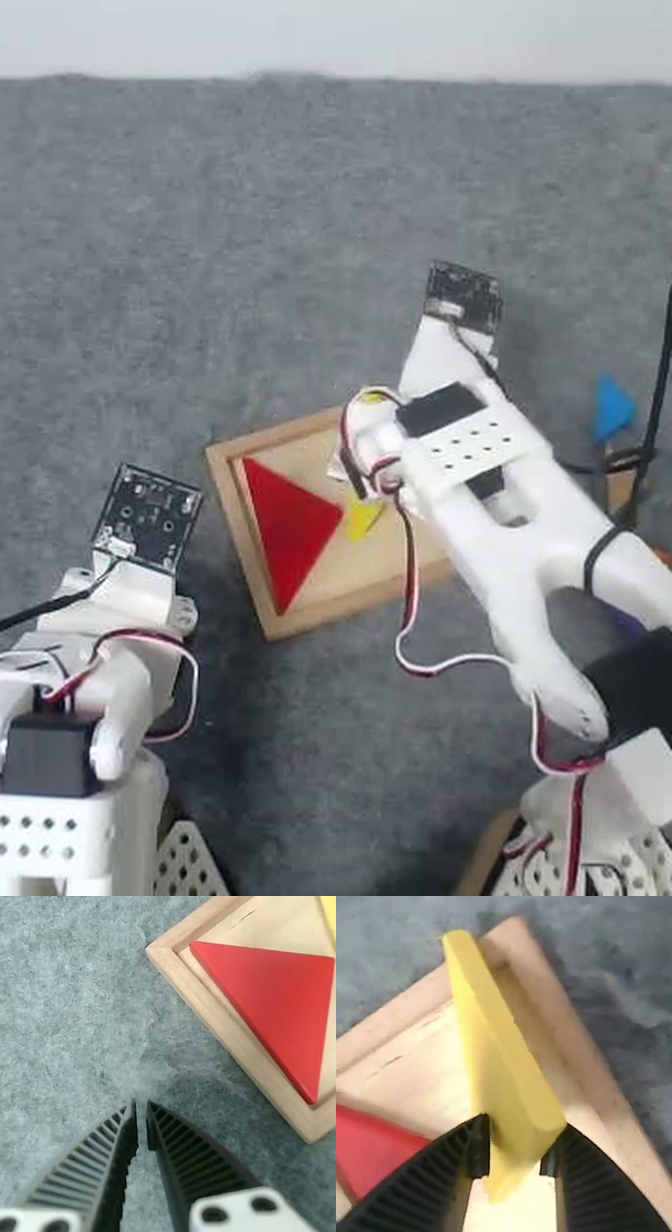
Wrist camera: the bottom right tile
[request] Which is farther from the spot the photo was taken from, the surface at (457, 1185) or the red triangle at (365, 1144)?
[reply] red triangle at (365, 1144)
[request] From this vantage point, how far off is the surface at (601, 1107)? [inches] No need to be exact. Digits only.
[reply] 5
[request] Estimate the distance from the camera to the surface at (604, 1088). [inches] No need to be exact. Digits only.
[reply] 5
